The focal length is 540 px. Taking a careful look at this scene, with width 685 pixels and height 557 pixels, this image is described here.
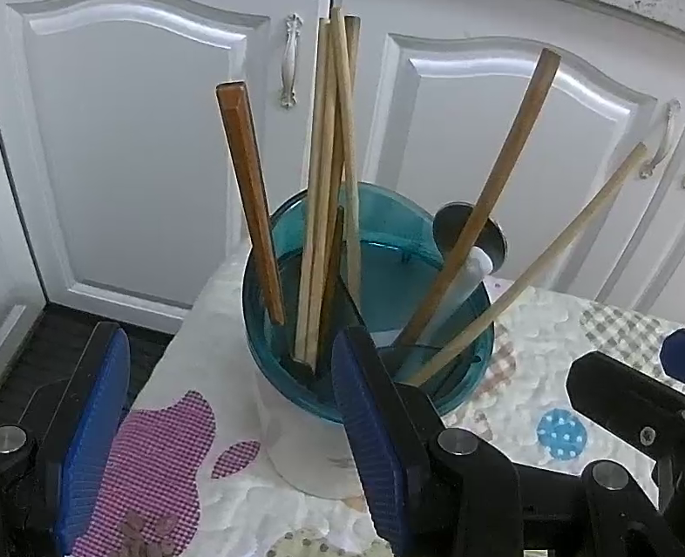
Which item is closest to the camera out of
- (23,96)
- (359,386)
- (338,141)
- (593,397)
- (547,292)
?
(359,386)

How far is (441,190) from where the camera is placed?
637 millimetres

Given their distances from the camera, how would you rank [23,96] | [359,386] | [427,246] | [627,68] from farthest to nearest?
1. [23,96]
2. [627,68]
3. [427,246]
4. [359,386]

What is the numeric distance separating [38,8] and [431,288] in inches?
21.83

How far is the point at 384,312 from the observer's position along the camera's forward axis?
0.296m

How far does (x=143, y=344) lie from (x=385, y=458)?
0.888 metres

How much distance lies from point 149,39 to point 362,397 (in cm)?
55.5

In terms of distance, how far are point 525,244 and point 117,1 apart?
0.581 metres

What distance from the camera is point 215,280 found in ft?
1.360

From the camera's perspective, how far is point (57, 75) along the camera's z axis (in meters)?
0.561

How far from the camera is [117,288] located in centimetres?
84.3

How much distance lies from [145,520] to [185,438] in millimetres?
60

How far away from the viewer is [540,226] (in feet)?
2.165

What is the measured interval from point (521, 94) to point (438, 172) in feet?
0.449

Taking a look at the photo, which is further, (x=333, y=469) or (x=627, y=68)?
(x=627, y=68)

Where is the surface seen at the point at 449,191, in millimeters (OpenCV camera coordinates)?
(131, -102, 638)

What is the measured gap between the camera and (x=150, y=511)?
27.5 centimetres

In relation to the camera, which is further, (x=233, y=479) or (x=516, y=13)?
(x=516, y=13)

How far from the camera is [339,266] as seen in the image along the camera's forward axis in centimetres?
28.5

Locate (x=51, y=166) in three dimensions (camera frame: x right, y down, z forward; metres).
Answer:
(-0.407, -0.155, 0.666)

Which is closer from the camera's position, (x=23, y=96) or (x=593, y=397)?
(x=593, y=397)

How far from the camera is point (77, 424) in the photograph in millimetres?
79

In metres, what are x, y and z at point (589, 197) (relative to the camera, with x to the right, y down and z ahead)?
(0.316, -0.090, 0.623)
